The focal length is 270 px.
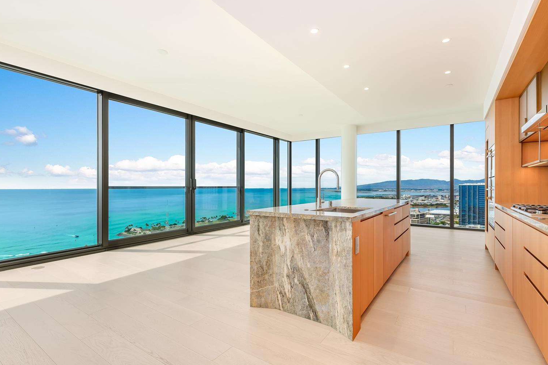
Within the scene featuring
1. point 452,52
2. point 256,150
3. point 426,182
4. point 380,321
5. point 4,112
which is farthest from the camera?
point 256,150

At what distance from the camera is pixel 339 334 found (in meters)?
1.86

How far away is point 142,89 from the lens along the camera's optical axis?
15.4 ft

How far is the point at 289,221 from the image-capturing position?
2.16 m

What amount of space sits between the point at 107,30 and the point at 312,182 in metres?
6.56

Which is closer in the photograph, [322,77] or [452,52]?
[452,52]

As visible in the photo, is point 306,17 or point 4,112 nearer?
point 306,17

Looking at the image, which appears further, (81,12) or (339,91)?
(339,91)

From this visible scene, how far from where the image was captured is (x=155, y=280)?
9.80ft

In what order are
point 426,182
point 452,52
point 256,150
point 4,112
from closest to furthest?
point 452,52 < point 4,112 < point 426,182 < point 256,150

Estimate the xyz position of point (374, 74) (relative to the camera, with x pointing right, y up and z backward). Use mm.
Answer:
(1399, 1485, -3704)

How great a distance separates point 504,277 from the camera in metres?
2.60

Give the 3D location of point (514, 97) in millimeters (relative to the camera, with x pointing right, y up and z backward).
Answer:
(2977, 1045, -3266)

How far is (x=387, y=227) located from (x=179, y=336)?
2065mm

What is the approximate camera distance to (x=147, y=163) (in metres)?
5.09

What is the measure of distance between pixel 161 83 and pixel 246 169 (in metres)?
3.20

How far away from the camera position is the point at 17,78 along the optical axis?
143 inches

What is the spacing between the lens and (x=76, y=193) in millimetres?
4189

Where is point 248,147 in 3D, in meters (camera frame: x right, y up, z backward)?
(-0.66, 0.93, -7.29)

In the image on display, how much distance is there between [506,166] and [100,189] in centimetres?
567

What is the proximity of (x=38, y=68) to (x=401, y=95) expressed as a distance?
5.29 metres

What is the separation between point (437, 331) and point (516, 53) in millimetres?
2451

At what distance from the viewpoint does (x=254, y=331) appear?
1914mm
